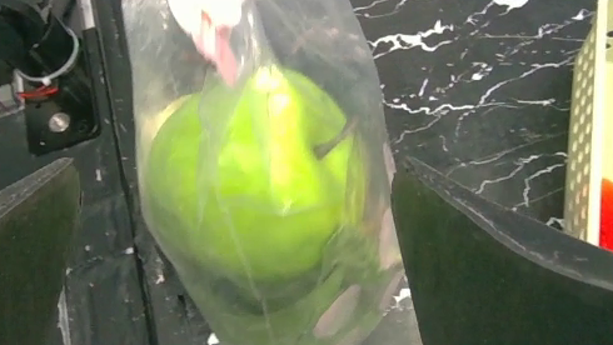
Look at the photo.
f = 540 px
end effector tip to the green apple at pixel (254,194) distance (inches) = 1.0
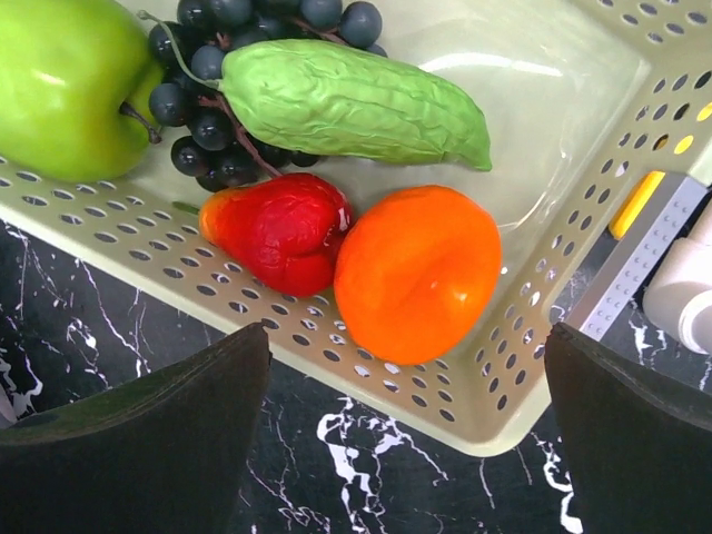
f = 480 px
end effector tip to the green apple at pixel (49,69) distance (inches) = 6.3
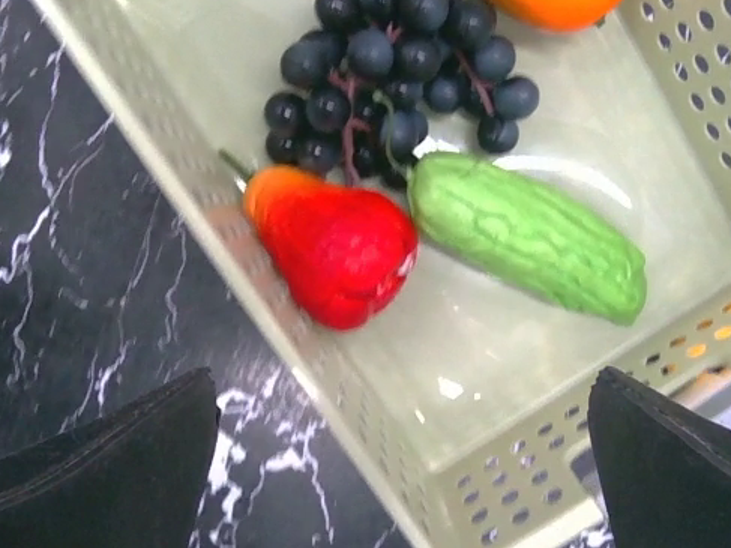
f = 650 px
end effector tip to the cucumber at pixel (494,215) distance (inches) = 4.7
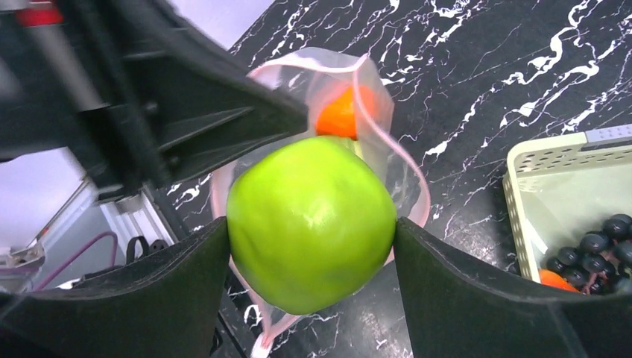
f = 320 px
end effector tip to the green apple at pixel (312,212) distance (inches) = 1.2
